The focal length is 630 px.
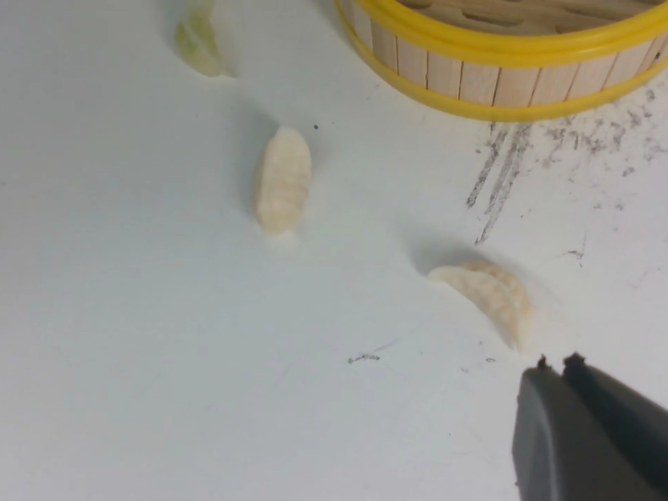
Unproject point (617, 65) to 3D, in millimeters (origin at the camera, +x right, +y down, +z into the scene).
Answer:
(139, -91, 318)

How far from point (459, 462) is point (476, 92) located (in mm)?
189

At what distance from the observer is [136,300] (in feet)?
1.18

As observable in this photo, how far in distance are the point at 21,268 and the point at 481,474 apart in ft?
0.94

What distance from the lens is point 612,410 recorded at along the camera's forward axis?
94mm

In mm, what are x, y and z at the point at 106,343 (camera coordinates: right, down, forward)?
(-129, 53, 353)

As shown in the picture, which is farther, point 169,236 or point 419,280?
point 169,236

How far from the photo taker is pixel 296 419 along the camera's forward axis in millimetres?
326

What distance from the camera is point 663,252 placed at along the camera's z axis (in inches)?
12.79

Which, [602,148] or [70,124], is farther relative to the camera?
[70,124]

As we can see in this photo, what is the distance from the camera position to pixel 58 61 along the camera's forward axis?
418 millimetres

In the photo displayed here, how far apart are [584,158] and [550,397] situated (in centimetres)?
27.6

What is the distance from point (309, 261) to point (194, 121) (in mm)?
119

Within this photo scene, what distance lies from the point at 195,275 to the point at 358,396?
11.5 cm

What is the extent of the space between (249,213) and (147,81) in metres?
0.12

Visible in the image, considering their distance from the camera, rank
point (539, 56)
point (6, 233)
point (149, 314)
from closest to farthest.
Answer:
1. point (539, 56)
2. point (149, 314)
3. point (6, 233)

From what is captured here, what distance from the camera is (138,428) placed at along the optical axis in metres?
0.34

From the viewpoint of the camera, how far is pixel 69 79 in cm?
41.2

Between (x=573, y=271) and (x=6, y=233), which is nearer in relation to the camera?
(x=573, y=271)

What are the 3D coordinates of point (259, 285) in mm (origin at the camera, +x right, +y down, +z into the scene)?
(-41, 20, 350)

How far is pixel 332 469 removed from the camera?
0.32 metres

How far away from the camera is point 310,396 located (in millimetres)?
328

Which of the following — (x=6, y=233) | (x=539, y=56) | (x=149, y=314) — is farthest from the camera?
(x=6, y=233)
